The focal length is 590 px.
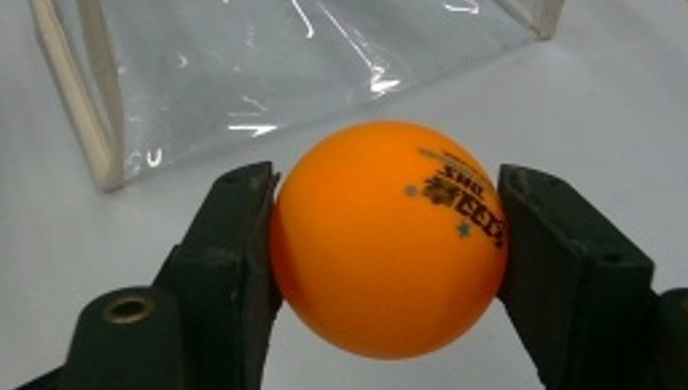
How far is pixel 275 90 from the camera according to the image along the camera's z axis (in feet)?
0.937

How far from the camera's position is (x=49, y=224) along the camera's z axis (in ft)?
0.776

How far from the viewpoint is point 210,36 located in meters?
0.301

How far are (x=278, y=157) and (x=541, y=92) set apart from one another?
140 mm

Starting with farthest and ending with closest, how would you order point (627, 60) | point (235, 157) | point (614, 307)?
1. point (627, 60)
2. point (235, 157)
3. point (614, 307)

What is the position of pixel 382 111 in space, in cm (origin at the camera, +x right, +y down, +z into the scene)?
(1.9, -4.1, 28.4)

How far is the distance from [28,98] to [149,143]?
2.56 inches

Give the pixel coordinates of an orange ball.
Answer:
[388, 240]

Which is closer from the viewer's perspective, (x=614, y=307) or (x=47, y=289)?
(x=614, y=307)

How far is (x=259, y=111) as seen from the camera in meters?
0.277

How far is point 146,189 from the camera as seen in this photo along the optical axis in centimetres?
24.9

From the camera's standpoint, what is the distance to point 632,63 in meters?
0.316

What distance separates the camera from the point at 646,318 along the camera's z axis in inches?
2.83

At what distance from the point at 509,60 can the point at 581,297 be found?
0.852 ft

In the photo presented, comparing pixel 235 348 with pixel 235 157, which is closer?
pixel 235 348

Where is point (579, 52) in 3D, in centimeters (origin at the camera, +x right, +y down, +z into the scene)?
(12.8, -7.8, 31.8)

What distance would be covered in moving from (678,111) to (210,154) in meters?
0.236

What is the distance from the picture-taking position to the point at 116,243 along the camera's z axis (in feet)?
0.770
